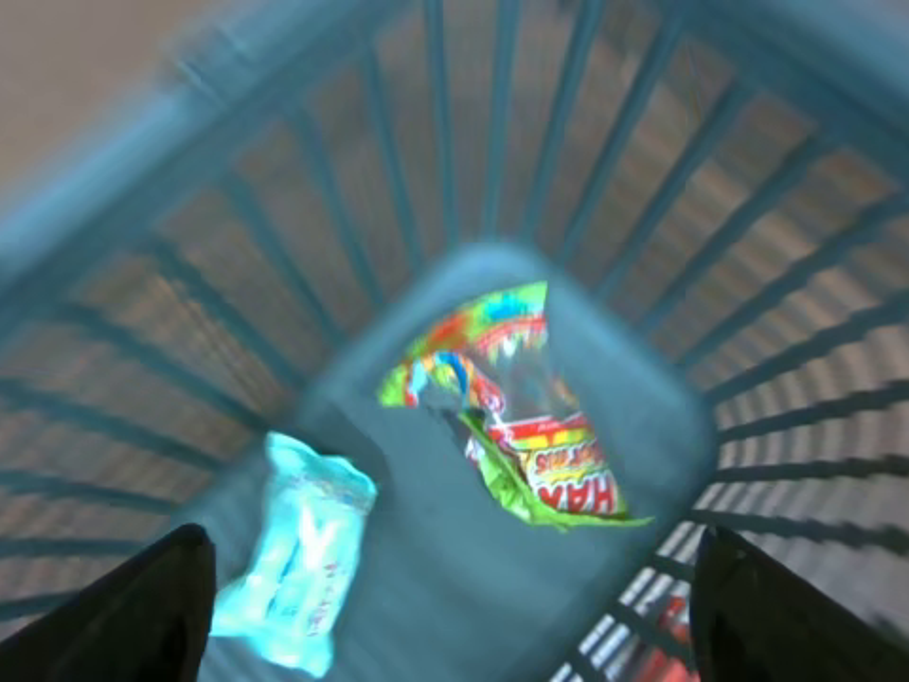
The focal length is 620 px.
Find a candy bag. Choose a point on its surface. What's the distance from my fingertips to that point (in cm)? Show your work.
Where the fingertips would meet: at (438, 560), depth ≈ 9.5 cm
Candy bag: at (478, 372), depth ≈ 39.4 cm
Ahead = object depth − fingertip depth = 39.4 − 9.5 = 29.9 cm
Right of the fingertips ≈ 2.2 cm
Down from the fingertips ≈ -1.5 cm
Total distance = √(ahead² + right² + down²) = √(29.9² + 2.2² + (-1.5)²) = 30.0 cm
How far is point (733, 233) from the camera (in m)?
0.288
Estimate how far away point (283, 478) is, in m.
0.375
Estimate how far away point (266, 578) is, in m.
0.348
